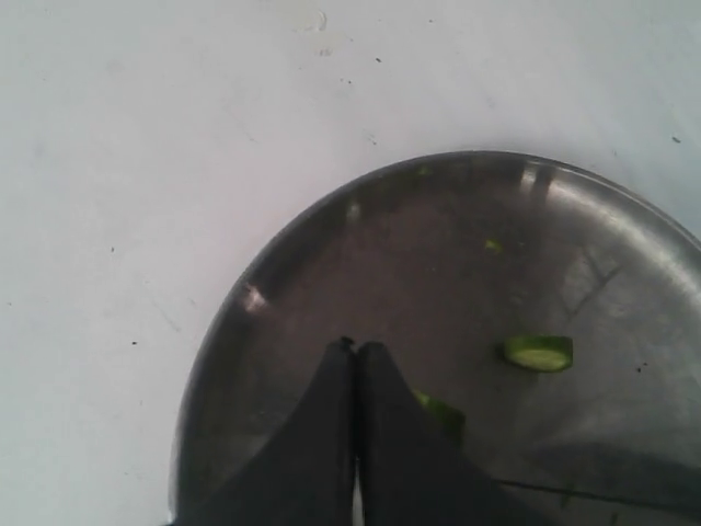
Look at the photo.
Please determine whether the point at (283, 352) is closer to the camera than the point at (624, 138). Return a boolean.
true
Please determine whether the point at (170, 452) is closer to the camera than the point at (470, 92). Return a boolean.
true
Please determine whether the point at (20, 393) is closer to the camera than the point at (468, 134). Return a boolean.
true
Tell me the distance from the viewpoint to the point at (356, 251). In mm, please.
243
How much distance lies between the point at (356, 251) and the point at (468, 134), point to point? In mm, please.
89
